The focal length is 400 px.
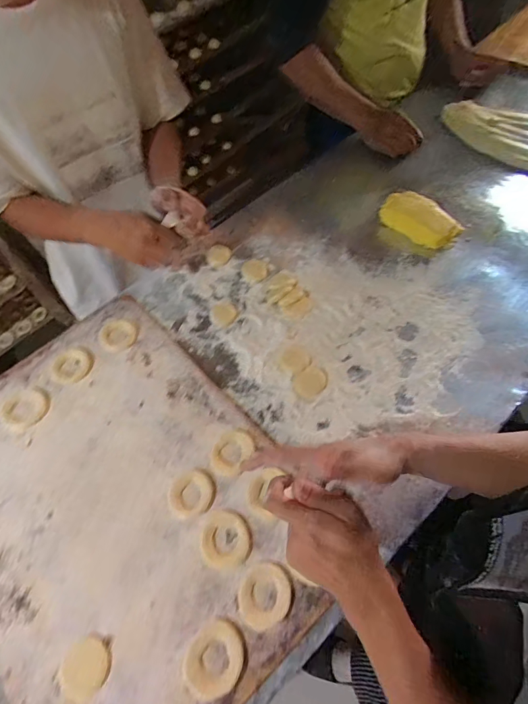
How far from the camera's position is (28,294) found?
5.426 feet

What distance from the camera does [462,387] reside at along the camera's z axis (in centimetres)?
61.7

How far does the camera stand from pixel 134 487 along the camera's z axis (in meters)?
0.579

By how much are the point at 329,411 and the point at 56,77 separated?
733 mm

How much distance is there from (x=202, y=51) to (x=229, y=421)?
1507 millimetres

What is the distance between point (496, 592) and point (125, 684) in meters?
0.415

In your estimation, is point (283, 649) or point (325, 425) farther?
point (325, 425)

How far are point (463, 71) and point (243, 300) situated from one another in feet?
3.052

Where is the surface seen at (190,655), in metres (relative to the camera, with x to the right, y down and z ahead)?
(-0.086, 0.350, 0.469)

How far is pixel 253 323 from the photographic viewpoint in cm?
72.3

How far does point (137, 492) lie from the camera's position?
57.6 centimetres

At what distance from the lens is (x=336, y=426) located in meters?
0.607

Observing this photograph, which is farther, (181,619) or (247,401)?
(247,401)

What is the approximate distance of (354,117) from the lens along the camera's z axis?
88.3 cm

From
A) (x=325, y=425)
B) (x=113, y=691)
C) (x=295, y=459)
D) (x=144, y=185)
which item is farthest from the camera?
(x=144, y=185)

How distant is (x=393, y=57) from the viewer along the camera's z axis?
3.319 feet

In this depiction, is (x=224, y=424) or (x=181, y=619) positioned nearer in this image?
(x=181, y=619)

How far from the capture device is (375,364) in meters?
0.657

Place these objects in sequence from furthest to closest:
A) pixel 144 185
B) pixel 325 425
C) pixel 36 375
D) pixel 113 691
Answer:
pixel 144 185 → pixel 36 375 → pixel 325 425 → pixel 113 691

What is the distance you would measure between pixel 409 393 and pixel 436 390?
0.130 ft

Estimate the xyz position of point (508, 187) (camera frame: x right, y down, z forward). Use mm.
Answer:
(513, -345, 848)

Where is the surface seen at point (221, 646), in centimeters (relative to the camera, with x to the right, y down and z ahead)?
(-4.9, 34.3, 47.2)

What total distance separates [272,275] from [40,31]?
0.549 meters
